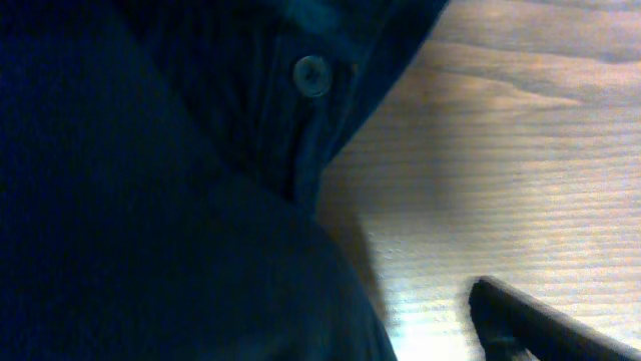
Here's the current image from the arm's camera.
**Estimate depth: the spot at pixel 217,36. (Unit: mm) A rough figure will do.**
148

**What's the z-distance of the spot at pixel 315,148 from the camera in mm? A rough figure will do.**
142

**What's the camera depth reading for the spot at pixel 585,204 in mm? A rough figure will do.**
152

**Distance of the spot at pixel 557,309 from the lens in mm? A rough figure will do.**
149

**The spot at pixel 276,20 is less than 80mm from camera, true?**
no

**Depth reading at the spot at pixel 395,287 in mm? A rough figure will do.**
147

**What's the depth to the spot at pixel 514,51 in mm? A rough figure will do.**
155

